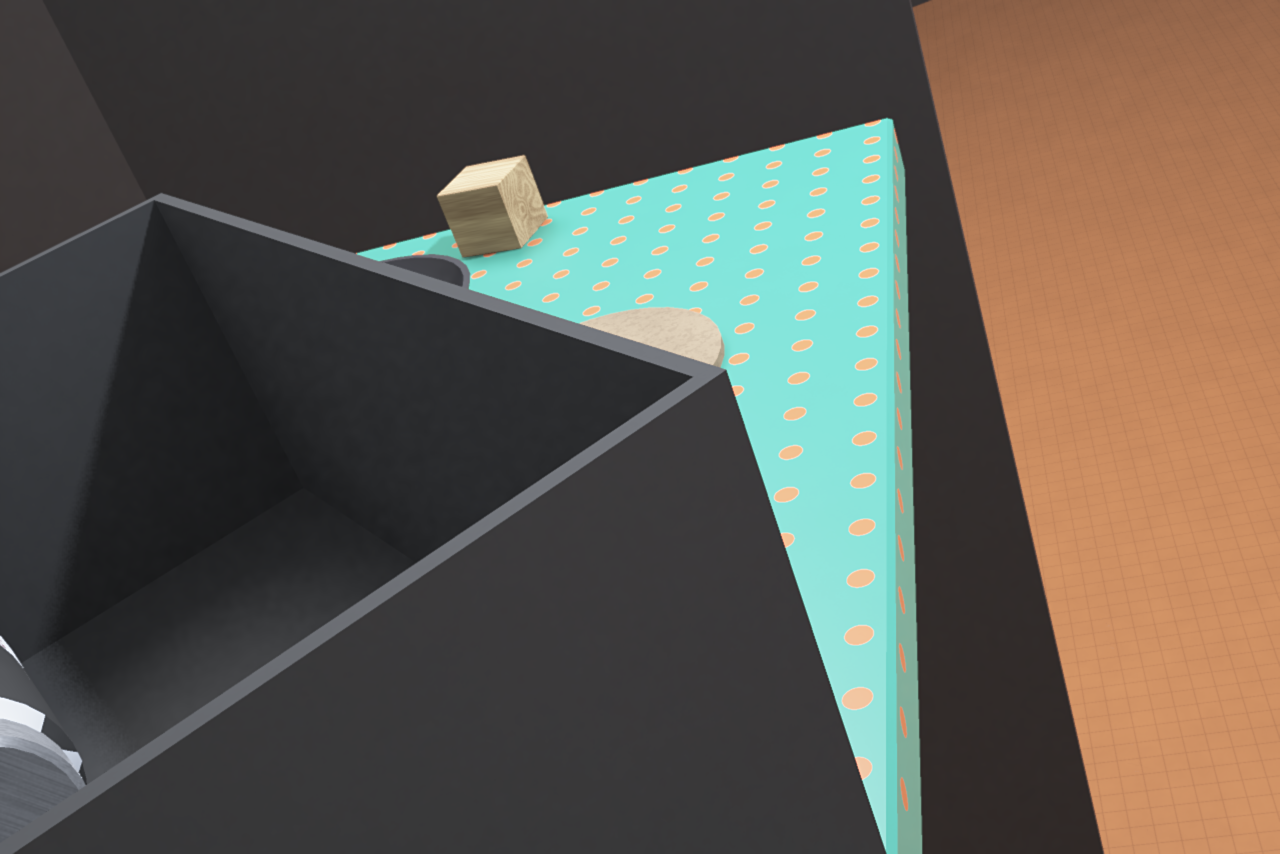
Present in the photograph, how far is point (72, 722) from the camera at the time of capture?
1.424ft

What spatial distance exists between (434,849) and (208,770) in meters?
0.04

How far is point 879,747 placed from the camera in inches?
12.66

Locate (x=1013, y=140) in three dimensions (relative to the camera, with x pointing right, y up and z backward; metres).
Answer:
(0.785, 0.602, -2.987)

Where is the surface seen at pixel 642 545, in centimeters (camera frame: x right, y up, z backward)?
(0.0, -2.0, -23.5)

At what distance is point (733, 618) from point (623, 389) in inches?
1.83

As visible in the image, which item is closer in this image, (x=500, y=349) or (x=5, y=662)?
(x=500, y=349)

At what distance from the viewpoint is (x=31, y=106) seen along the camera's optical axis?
3.73 meters

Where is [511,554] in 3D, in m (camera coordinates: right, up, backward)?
(-0.020, -0.020, -0.220)

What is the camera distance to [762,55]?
0.86m

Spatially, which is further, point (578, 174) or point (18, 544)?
point (578, 174)

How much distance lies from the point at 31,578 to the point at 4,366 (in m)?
0.07

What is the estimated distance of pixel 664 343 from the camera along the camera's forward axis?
52.6 cm

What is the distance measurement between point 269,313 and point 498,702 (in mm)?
236

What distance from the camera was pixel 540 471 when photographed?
0.32 metres

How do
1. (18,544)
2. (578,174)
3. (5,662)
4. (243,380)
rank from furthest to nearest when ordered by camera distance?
(578,174) → (243,380) → (18,544) → (5,662)

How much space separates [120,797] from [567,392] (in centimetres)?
12.1

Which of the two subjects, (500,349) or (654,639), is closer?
(654,639)

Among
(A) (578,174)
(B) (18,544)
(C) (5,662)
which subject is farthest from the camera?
(A) (578,174)

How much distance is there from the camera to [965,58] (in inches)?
138.80

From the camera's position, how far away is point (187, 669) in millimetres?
439

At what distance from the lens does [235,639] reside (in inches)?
17.53

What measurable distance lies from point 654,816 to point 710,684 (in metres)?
0.03
